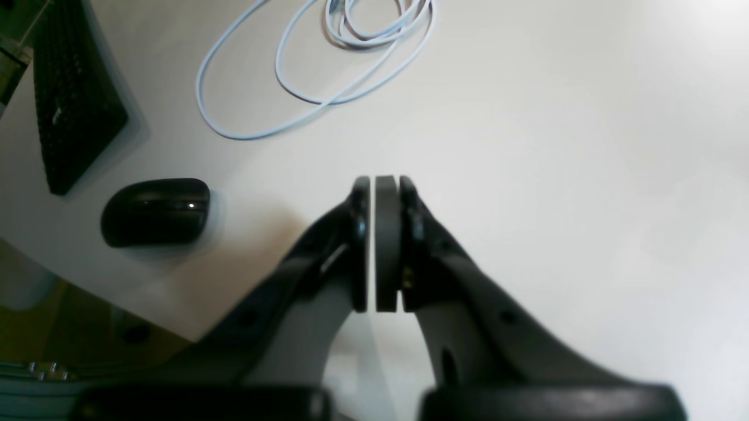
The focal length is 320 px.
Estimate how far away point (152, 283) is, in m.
0.28
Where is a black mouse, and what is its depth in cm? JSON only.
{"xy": [155, 211], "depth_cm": 26.5}
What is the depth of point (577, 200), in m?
0.19
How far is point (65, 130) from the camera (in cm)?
37.0
